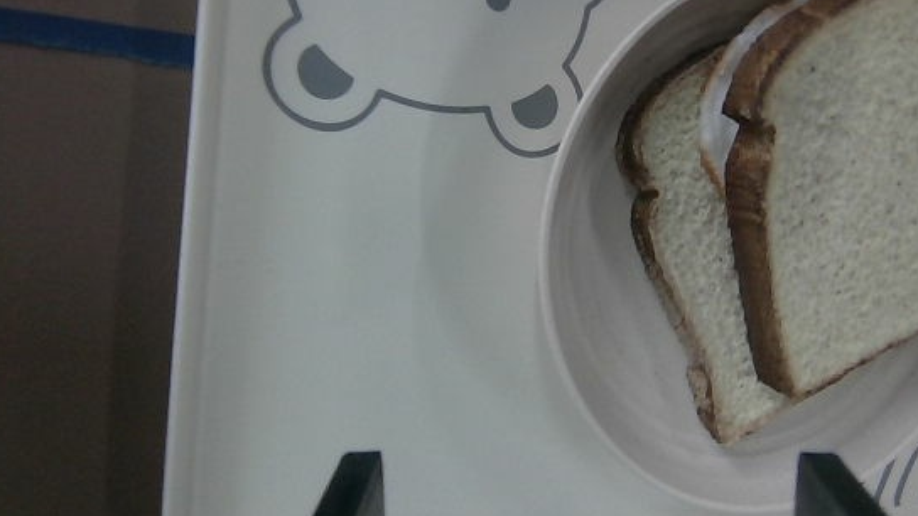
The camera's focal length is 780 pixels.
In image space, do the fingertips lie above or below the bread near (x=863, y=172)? below
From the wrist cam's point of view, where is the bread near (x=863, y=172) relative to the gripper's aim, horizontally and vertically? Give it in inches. 4in right, then 2in up
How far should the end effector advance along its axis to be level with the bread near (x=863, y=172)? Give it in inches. 4in
